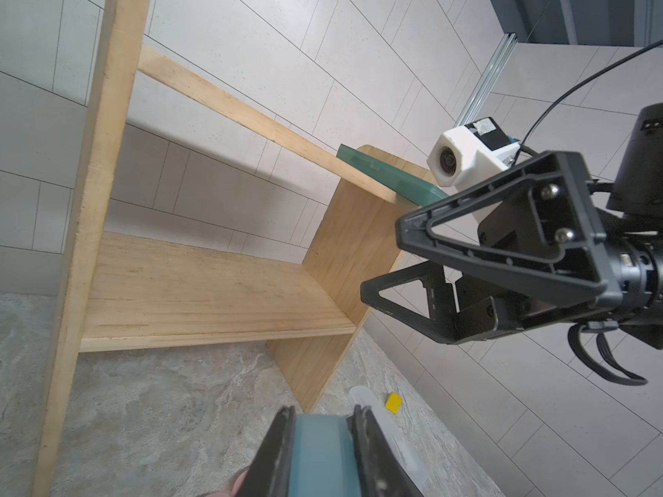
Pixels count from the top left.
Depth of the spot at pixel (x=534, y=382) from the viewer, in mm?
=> ~668 millimetres.
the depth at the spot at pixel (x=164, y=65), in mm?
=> ~180 millimetres.
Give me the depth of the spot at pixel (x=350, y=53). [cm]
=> ~60.9 centimetres.
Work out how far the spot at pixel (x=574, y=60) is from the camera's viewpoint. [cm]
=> ~71.4 centimetres.
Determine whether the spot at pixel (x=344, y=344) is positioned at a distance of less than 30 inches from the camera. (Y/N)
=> Y.
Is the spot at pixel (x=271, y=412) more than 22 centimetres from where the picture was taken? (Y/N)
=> Y.
